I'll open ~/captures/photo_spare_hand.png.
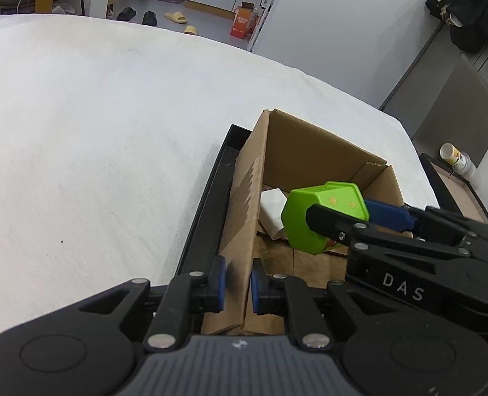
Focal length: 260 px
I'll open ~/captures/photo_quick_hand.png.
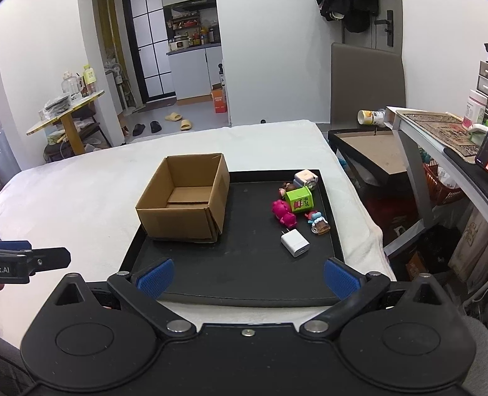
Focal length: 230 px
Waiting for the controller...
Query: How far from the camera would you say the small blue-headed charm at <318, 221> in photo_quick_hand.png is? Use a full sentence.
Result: The distance between the camera and the small blue-headed charm at <318, 221> in photo_quick_hand.png comes out to 465mm.
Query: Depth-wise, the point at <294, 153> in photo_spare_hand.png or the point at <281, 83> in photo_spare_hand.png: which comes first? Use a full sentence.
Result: In the comparison between the point at <294, 153> in photo_spare_hand.png and the point at <281, 83> in photo_spare_hand.png, the closer to the camera is the point at <294, 153> in photo_spare_hand.png.
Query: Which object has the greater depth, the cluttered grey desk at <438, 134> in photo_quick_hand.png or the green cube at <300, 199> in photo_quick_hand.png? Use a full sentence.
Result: Between the cluttered grey desk at <438, 134> in photo_quick_hand.png and the green cube at <300, 199> in photo_quick_hand.png, the greater distance from the camera belongs to the green cube.
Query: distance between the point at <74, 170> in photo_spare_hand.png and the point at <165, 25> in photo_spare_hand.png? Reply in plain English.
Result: Straight-line distance, the point at <74, 170> in photo_spare_hand.png to the point at <165, 25> in photo_spare_hand.png: 1943mm.
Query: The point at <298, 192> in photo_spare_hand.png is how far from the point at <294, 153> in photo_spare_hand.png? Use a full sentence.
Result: Taking depth into account, the point at <294, 153> in photo_spare_hand.png and the point at <298, 192> in photo_spare_hand.png are 94mm apart.
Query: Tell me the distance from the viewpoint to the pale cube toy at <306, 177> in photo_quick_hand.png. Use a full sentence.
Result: From where the picture was taken, the pale cube toy at <306, 177> in photo_quick_hand.png is about 541mm away.
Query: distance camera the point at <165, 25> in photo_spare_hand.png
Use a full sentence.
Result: In camera coordinates, the point at <165, 25> in photo_spare_hand.png has a depth of 1635mm.
